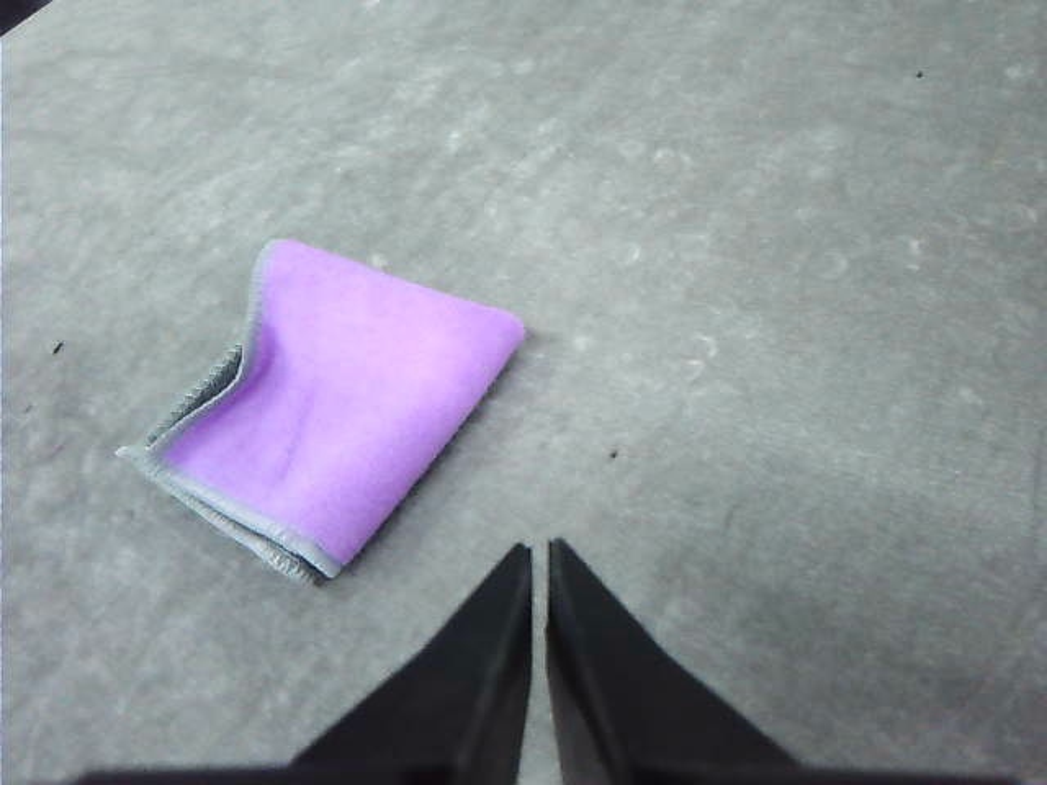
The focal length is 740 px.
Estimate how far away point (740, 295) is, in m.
0.30
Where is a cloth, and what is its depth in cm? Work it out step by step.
Location: (306, 434)
Endpoints: (223, 531), (403, 281)
Size in pixels = √((403 - 223)² + (531 - 281)²) = 308 px
Physical size ≈ 12.4 cm
Distance = focal length × physical size / size in pixels = 740 × 12.4 / 308 = 29.8 cm
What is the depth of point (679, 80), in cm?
39.3
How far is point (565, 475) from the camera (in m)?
0.27
